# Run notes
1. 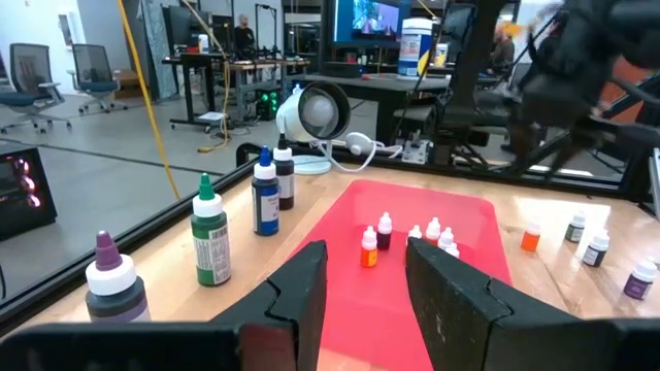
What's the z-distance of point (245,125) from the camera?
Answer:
Around 3.86 m
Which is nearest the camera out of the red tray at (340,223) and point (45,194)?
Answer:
The red tray at (340,223)
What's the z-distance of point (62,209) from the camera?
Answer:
Around 2.15 m
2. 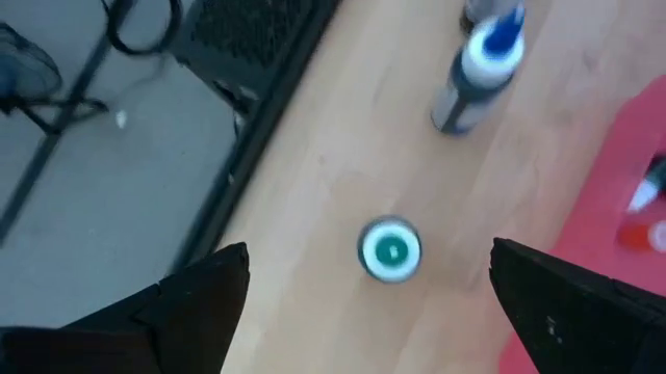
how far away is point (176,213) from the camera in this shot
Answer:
Around 1.08 m
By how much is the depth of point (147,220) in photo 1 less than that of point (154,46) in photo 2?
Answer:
0.74 m
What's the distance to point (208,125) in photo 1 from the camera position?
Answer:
Around 3.58 m
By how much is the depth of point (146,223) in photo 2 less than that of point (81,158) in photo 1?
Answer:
1.97 m
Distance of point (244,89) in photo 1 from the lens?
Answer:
Around 3.64 m
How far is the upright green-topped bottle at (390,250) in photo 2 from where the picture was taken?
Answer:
Around 0.15 m
